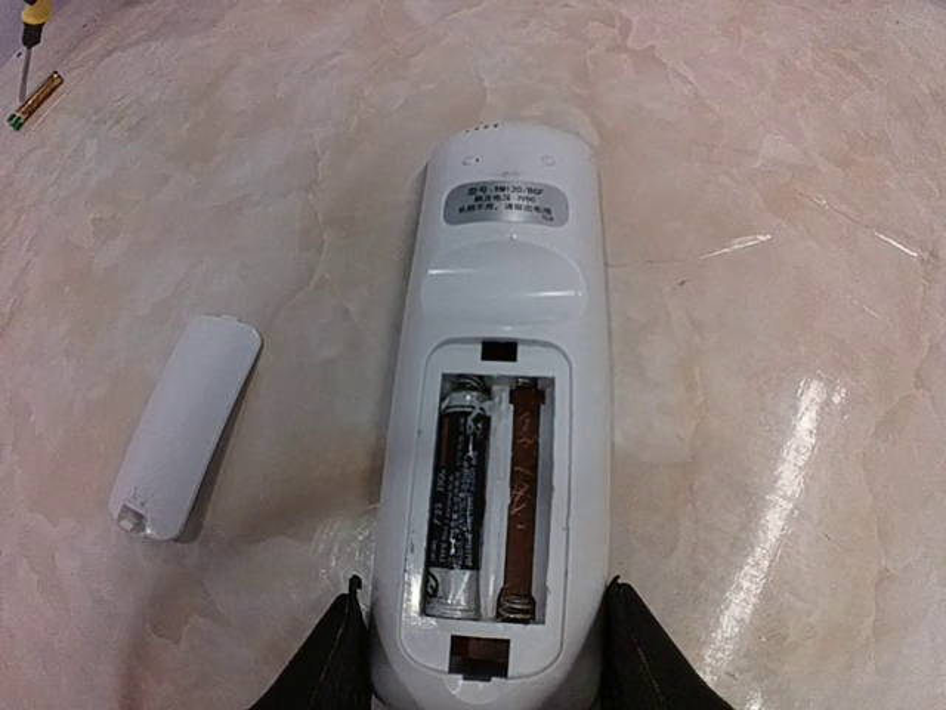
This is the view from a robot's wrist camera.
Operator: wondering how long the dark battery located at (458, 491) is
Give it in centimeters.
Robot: 4.5 cm
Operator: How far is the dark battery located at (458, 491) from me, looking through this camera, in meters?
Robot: 0.093 m
